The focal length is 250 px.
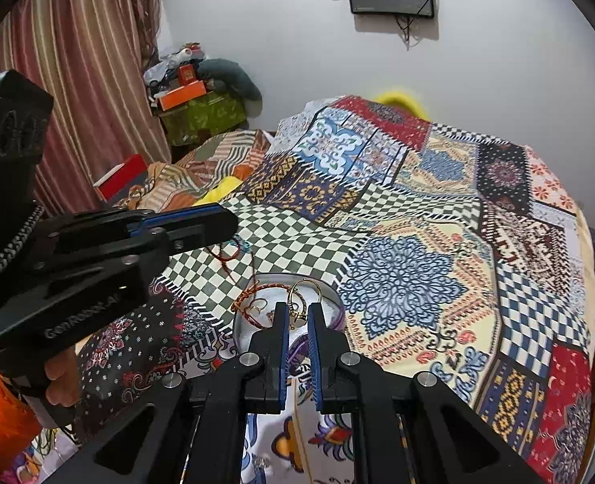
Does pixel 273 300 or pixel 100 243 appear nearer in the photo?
pixel 100 243

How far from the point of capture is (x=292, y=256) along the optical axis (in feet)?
0.952

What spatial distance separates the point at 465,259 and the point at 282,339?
0.761 feet

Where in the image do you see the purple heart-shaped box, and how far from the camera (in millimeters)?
[338,302], 206 millimeters

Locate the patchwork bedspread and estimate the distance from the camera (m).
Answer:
(414, 265), 0.243 m

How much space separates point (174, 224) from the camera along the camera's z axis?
0.367ft

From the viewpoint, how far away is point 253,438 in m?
0.132

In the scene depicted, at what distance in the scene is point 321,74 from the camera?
3.766 ft

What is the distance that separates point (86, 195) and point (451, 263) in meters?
1.858

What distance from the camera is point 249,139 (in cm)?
93.5

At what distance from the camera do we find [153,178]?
85.4 cm

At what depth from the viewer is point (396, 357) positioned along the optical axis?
169 millimetres

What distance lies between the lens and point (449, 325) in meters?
0.171

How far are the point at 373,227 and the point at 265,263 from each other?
0.489ft

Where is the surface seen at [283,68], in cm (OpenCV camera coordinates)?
(-7.7, -103.1, 121.7)

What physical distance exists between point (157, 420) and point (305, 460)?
129 mm

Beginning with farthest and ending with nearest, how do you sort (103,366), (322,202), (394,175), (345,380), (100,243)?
1. (394,175)
2. (322,202)
3. (103,366)
4. (100,243)
5. (345,380)

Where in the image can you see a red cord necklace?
[226,259]

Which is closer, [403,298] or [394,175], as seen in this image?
[403,298]

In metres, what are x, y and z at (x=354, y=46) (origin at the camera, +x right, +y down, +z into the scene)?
(0.291, -0.988, 0.945)
